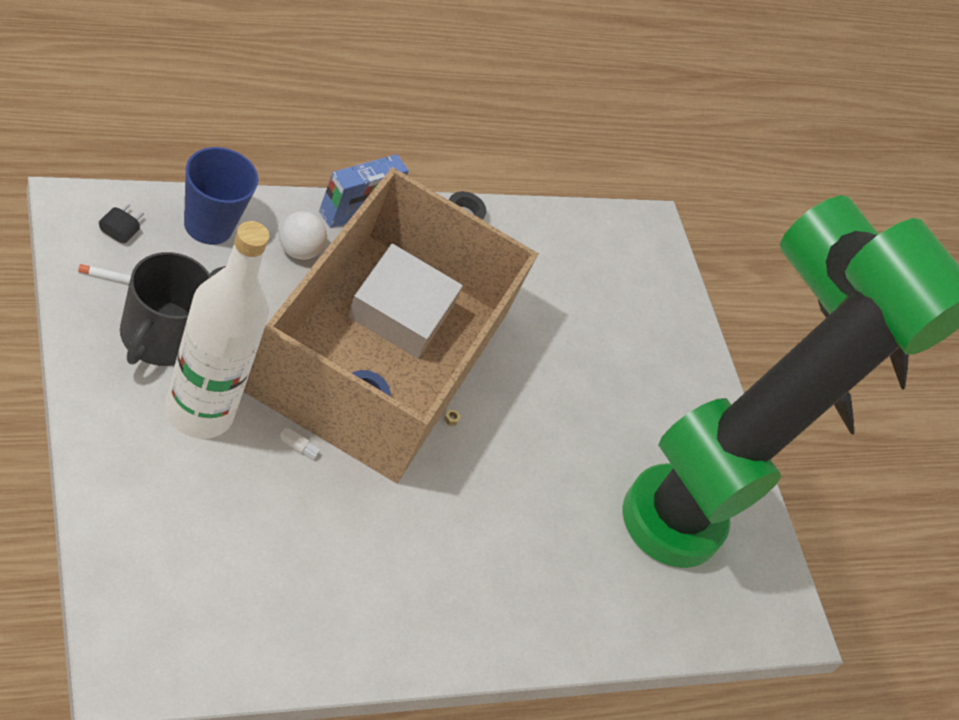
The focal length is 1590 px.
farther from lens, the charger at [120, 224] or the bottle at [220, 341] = charger
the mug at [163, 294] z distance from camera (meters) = 1.79
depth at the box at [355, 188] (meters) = 1.90
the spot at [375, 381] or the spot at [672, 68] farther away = spot at [672, 68]
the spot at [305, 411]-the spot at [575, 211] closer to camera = spot at [305, 411]
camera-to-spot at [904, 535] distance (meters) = 3.20
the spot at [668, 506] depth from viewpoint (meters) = 1.77
